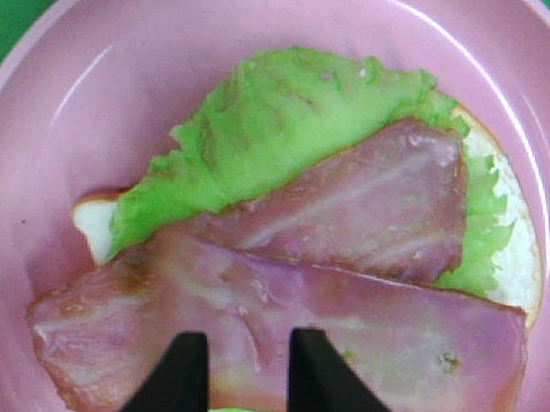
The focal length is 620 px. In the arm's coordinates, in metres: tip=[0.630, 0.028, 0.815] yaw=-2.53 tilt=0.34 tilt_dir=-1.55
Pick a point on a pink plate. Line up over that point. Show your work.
Pink plate: at (126, 53)
Spot straight below the gripper: (205, 310)
Gap right in the image ~ -0.021 m
Gap up in the image ~ 0.073 m
Image right, in the arm's axes = (cos(yaw), sin(yaw)) = (cos(-2.53), sin(-2.53)) = (-0.819, -0.574)
Image up, in the arm's axes = (-sin(yaw), cos(yaw)) = (0.574, -0.819)
Move = gap right * image right + gap up * image up = -0.021 * (-0.819, -0.574) + 0.073 * (0.574, -0.819) = (0.059, -0.048) m
Target = tip + move = (0.630, 0.028) + (0.059, -0.048) = (0.689, -0.020) m
Distance to move = sqrt(0.059**2 + (-0.048)**2) = 0.076 m
Lined up before moving (within 0.02 m)? 0.076 >= 0.02, so no
